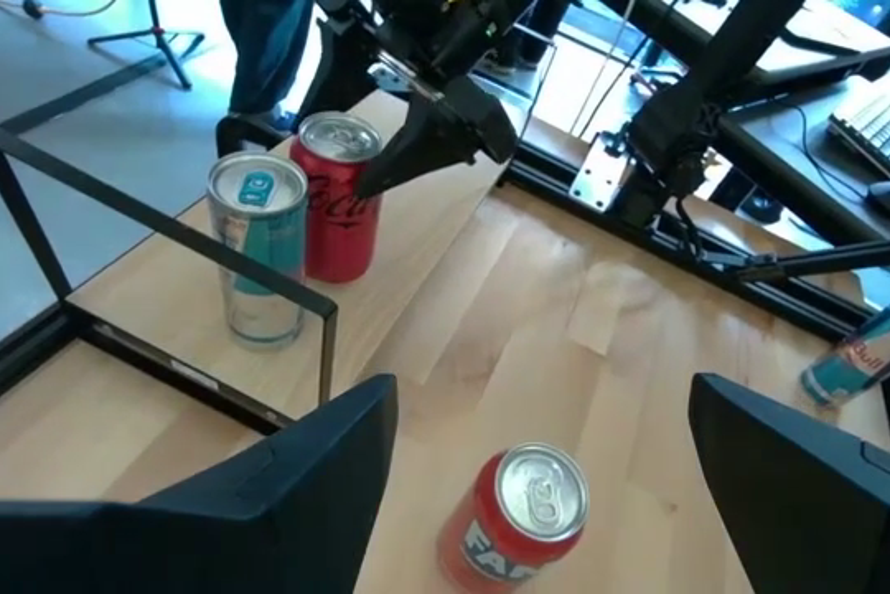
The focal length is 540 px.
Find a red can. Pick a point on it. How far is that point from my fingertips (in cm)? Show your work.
Where the fingertips would meet: at (539, 395), depth ≈ 11.0 cm
Red can: at (511, 530), depth ≈ 27.3 cm
Forward = object depth - fingertip depth = 27.3 - 11.0 = 16.3 cm
Right of the fingertips ≈ 0.1 cm
Down from the fingertips ≈ 9.8 cm
Total distance = √(forward² + right² + down²) = √(16.3² + 0.1² + 9.8²) = 19.0 cm
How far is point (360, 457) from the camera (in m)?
0.08
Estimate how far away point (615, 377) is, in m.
0.51
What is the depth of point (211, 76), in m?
2.01
